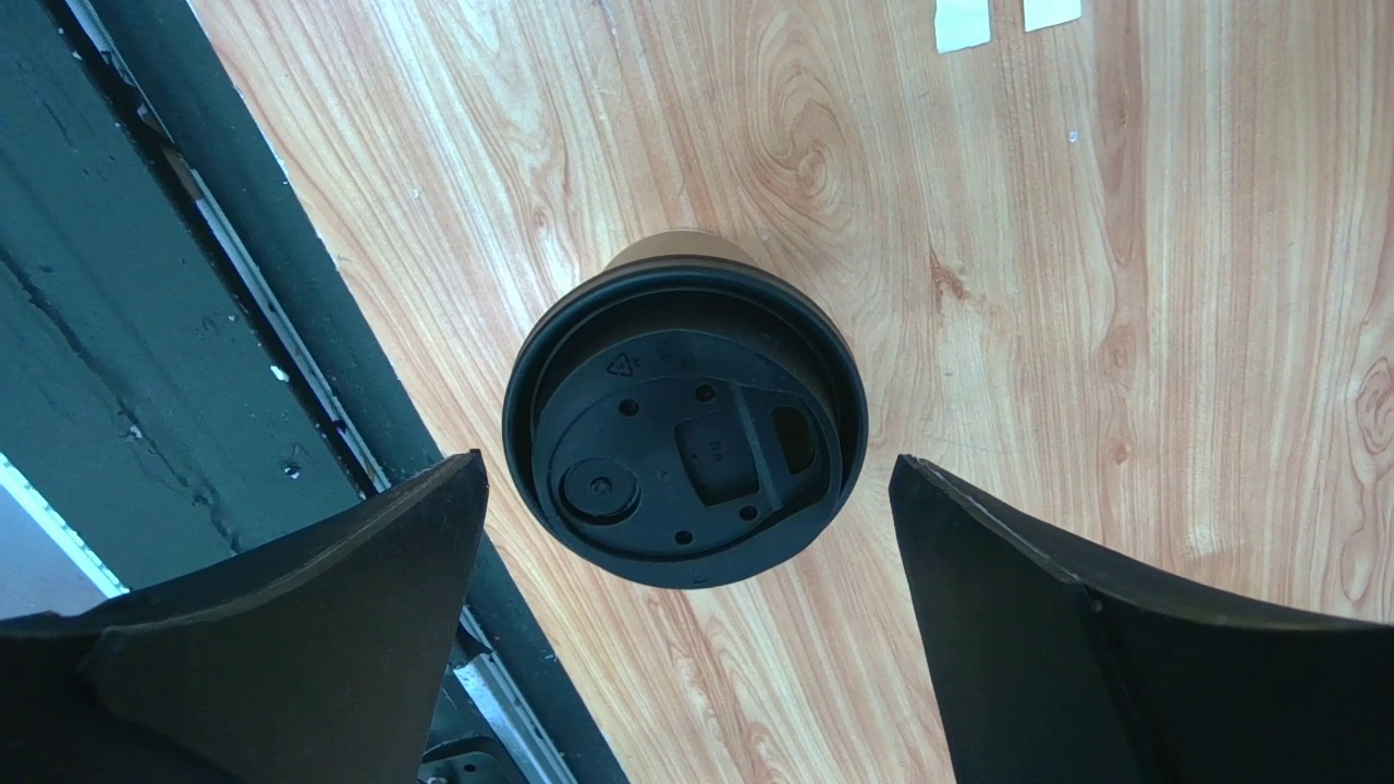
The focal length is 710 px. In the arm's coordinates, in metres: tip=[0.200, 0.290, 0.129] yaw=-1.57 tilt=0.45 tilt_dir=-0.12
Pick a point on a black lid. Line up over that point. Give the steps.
Black lid: at (684, 404)
Where the gripper would land: (683, 444)
Gap right in the image: about 0.000 m
Gap up in the image: about 0.010 m
Image right, in the arm's axes = (cos(yaw), sin(yaw)) = (cos(-1.57), sin(-1.57)) = (0.001, -1.000)
Image up, in the arm's axes = (-sin(yaw), cos(yaw)) = (1.000, 0.001)
Move = gap right * image right + gap up * image up = 0.000 * (0.001, -1.000) + 0.010 * (1.000, 0.001) = (0.010, 0.000) m
Goal = tip + move = (0.200, 0.290) + (0.010, 0.000) = (0.210, 0.290) m
Distance to move = sqrt(0.010^2 + 0.000^2) = 0.010 m
Lined up already (within 0.02 m)? 0.010 < 0.02, so yes
